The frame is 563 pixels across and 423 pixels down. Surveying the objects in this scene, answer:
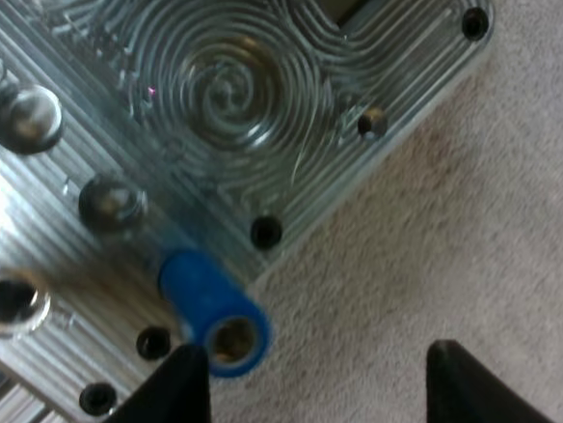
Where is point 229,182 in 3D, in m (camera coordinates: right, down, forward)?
(-0.015, -0.009, 0.174)

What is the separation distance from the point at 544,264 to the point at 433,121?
9.8cm

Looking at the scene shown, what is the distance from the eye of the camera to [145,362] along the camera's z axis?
174 millimetres

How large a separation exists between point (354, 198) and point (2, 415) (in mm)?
155

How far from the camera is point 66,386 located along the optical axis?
0.17 m

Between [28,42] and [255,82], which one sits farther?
[255,82]

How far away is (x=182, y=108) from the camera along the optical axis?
0.17 metres

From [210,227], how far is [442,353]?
8.9cm

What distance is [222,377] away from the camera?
133 millimetres

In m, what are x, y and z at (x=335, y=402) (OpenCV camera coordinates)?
(0.024, 0.087, 0.267)

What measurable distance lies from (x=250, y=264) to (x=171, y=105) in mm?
53

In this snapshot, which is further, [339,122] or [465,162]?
[465,162]

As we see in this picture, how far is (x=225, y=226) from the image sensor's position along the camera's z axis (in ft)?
0.58

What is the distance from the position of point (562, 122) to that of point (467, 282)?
8.9cm

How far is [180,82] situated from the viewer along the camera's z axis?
16.4cm

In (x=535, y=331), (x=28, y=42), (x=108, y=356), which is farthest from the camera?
(x=535, y=331)

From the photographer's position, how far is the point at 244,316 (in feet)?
0.44

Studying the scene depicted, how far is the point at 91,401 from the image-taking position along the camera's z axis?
0.561 ft

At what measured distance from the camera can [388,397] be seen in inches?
10.88

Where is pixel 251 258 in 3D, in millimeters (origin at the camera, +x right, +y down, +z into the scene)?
(-9, 14, 180)

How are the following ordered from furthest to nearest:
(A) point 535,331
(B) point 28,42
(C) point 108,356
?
(A) point 535,331 > (C) point 108,356 > (B) point 28,42

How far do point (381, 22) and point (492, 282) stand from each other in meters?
0.16
